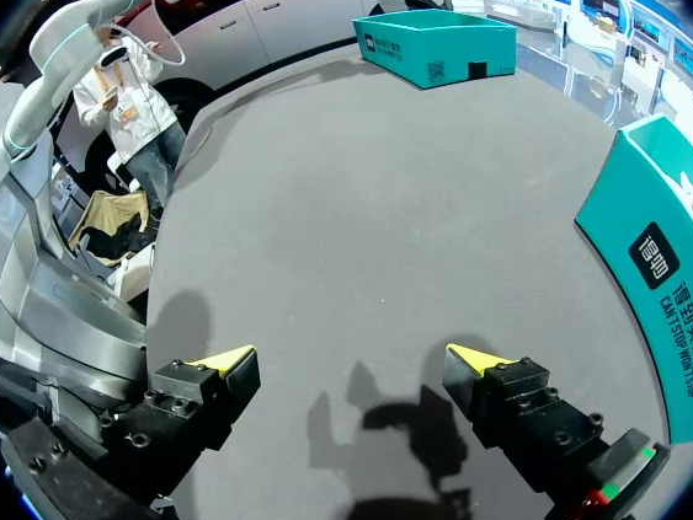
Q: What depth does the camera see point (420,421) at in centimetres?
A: I'd estimate 18.6 centimetres.
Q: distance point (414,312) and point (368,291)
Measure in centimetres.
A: Approximately 5.1 centimetres.
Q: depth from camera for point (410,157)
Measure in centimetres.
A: Its depth is about 34.5 centimetres.
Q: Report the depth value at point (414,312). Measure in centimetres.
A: Depth: 23.8 centimetres.
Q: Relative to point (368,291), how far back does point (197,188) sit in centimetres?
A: Close to 20.1 centimetres.
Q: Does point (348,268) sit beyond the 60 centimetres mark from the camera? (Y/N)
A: N.
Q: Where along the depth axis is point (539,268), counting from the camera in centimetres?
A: It's about 22.0 centimetres away.
